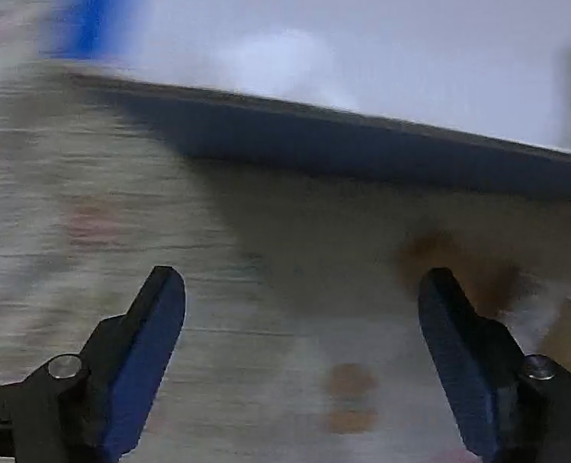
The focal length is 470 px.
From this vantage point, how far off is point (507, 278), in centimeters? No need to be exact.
18 cm
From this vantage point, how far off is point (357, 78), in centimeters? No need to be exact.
18 cm
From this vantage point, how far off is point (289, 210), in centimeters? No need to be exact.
17 cm
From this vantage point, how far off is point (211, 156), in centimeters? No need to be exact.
16 cm
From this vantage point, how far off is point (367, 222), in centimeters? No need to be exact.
17 cm
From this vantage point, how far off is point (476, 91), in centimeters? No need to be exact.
18 cm
